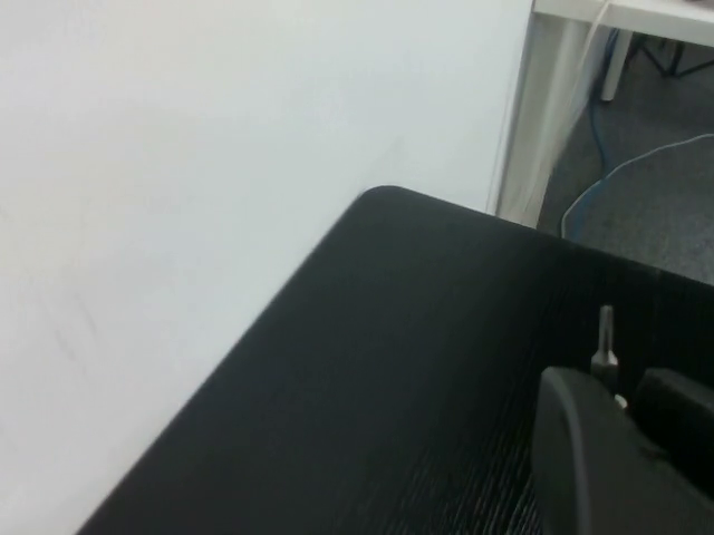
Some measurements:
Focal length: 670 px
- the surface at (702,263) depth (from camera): 1.602 meters
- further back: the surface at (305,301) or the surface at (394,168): the surface at (394,168)
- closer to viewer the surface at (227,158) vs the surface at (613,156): the surface at (227,158)
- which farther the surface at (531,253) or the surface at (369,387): the surface at (531,253)
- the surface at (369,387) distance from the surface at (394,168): 0.225 meters
